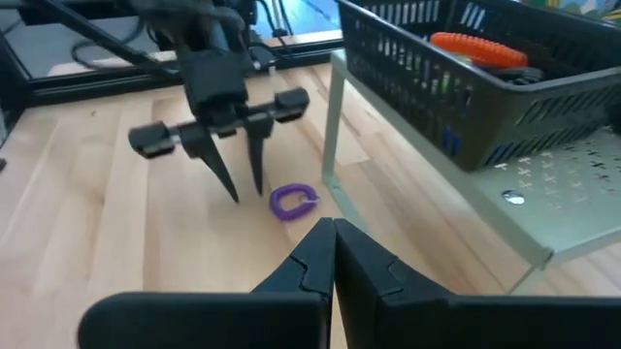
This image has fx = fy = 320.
The orange coil at [488, 53] is the destination. Which way should the purple coil at [298, 188] be pushed: left or right? Return JSON.
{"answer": "right"}
Is the purple coil at [298, 188] narrow enough to be grasped by fingers that can open only to 84 millimeters? Return JSON.
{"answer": true}
camera-relative depth of the orange coil at [488, 53] versus the purple coil at [298, 188]: farther or closer? Return JSON.
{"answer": "closer"}
